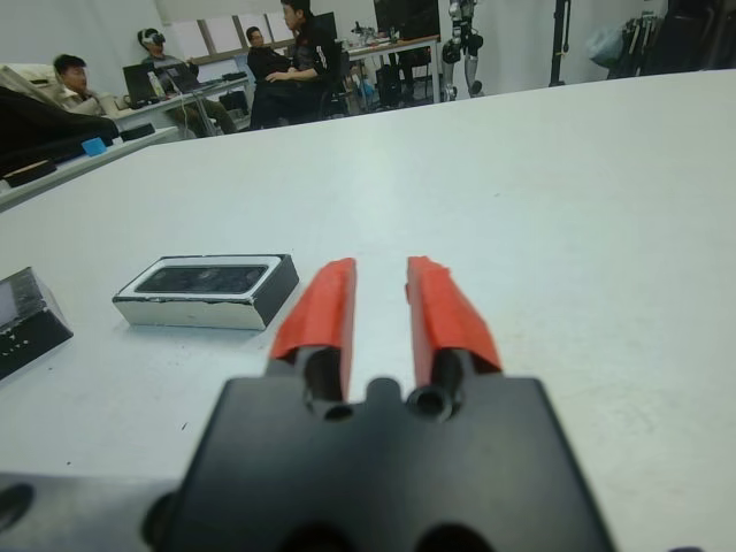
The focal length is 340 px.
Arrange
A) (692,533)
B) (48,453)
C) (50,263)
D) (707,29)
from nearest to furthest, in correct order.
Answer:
(692,533), (48,453), (50,263), (707,29)

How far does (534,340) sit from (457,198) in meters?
0.175

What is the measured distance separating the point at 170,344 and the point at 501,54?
315.5cm

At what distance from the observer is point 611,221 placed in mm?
221

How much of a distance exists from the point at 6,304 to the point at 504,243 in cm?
33.2

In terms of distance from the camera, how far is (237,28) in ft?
10.408

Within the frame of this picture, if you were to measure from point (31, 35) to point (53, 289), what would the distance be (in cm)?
301.5

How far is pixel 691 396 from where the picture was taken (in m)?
0.119

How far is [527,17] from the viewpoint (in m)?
2.385

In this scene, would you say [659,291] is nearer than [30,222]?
Yes

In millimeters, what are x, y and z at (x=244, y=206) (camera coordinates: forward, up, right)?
(372, 99, -146)

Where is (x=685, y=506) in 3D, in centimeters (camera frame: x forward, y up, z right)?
(9.4, -5.9, 8.6)

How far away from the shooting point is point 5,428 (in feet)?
0.538

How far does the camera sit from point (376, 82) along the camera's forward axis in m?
2.799

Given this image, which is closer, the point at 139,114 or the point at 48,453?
the point at 48,453

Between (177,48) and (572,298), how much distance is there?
386.0 cm

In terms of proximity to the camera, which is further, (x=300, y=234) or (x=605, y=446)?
(x=300, y=234)

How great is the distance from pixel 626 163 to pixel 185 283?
14.02 inches

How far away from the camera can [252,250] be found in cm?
27.9

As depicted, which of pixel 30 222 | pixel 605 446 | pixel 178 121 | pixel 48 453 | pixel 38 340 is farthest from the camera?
pixel 178 121

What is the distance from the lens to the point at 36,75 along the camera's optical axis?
3.214ft

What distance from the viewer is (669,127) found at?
0.346 m

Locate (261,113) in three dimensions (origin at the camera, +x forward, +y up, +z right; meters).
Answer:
(2.112, 1.139, -0.725)
